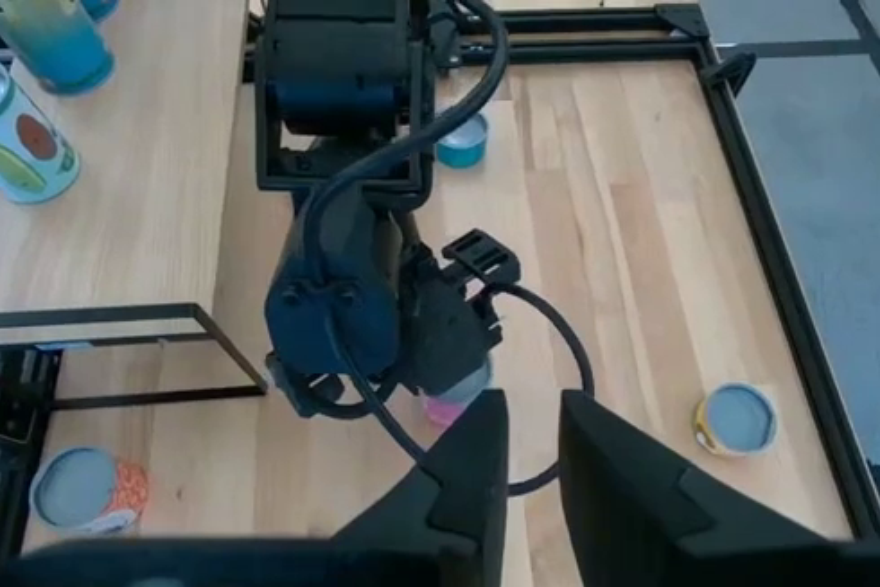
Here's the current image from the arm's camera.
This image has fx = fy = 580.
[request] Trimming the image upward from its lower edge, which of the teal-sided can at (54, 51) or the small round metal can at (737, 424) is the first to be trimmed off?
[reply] the small round metal can
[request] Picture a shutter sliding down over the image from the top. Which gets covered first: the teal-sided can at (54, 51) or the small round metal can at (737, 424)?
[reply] the teal-sided can
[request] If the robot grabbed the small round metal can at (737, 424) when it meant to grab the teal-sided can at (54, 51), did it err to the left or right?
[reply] right
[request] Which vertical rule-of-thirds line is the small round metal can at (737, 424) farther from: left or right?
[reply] left
